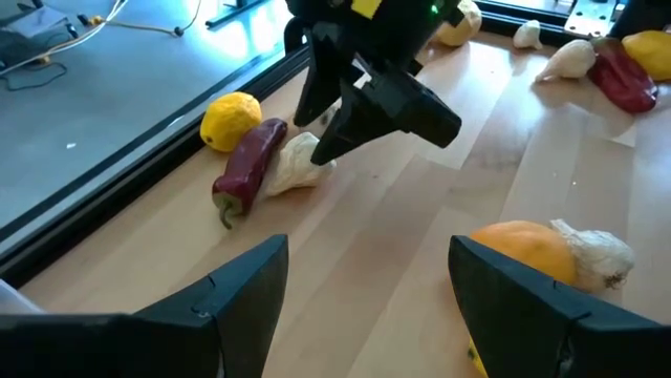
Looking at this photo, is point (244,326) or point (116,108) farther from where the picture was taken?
point (116,108)

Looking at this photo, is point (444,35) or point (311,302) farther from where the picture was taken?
point (444,35)

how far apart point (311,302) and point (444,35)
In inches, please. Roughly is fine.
16

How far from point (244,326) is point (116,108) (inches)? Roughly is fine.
89

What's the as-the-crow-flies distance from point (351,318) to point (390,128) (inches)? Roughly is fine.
5

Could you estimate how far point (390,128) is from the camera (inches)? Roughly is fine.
10

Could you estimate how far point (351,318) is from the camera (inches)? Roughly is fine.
9

